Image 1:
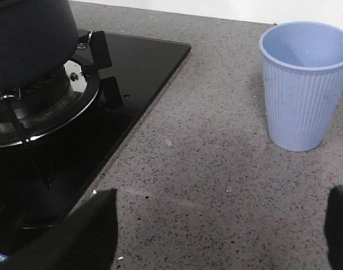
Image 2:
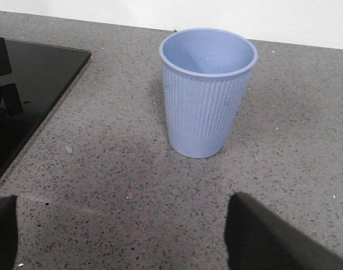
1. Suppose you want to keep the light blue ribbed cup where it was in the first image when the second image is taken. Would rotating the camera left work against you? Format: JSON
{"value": "no"}
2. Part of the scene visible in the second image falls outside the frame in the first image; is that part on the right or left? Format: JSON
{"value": "right"}
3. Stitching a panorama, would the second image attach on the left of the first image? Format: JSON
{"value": "no"}
